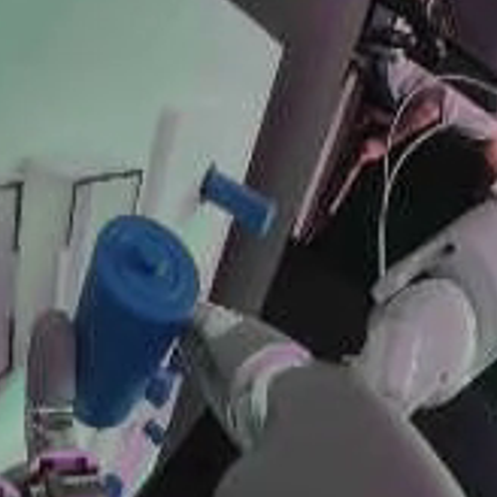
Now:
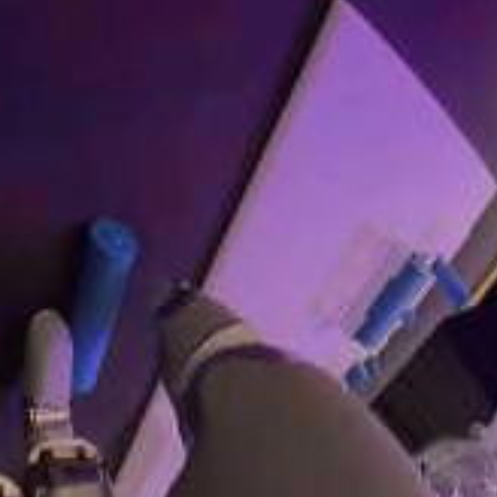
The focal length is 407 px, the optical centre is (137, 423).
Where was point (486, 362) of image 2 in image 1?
[352, 261]
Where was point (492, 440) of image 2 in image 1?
[372, 368]
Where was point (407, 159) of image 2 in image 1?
out of view
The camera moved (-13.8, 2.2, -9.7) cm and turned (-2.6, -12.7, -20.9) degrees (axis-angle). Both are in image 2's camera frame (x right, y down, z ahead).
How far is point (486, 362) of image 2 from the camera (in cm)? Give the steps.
In image 1: (352, 261)
Lens distortion: too large to triangulate
Depth ≈ 209.2 cm
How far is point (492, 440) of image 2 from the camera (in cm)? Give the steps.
In image 1: (372, 368)
Lens distortion: too large to triangulate
Depth ≈ 37.7 cm
